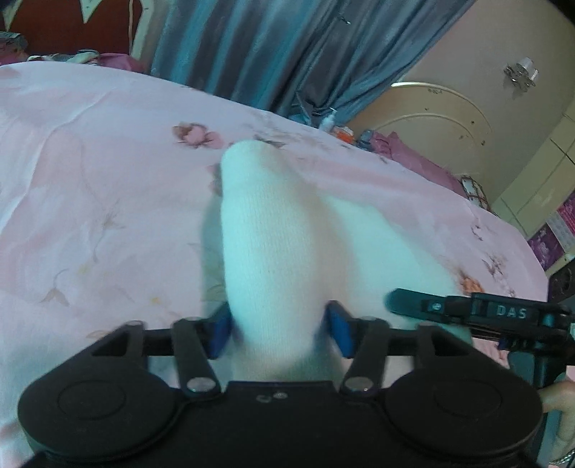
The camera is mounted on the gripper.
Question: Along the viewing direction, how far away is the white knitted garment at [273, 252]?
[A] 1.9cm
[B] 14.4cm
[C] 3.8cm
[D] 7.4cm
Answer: B

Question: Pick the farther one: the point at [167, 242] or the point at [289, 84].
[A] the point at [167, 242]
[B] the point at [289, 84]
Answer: B

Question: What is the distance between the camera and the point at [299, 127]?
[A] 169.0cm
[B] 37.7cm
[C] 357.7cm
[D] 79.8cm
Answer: B

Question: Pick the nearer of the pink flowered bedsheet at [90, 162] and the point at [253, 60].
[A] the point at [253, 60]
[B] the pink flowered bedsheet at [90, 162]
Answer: B

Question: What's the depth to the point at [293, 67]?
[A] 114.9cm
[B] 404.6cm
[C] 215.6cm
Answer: A

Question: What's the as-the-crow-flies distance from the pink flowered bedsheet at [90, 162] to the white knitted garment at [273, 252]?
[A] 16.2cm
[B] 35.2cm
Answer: A

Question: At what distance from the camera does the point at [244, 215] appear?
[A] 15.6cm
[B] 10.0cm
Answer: A

